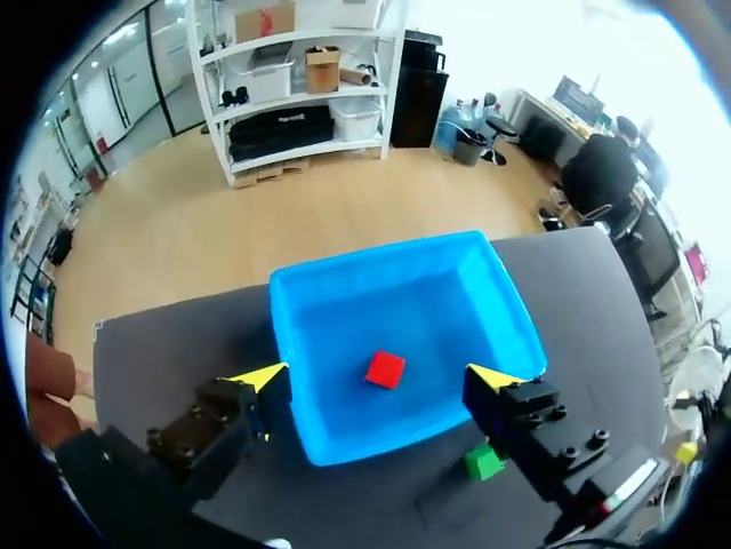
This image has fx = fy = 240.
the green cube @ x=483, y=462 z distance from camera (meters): 0.17
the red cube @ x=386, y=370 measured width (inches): 1
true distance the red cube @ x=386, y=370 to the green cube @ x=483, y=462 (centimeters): 14
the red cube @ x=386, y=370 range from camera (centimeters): 21
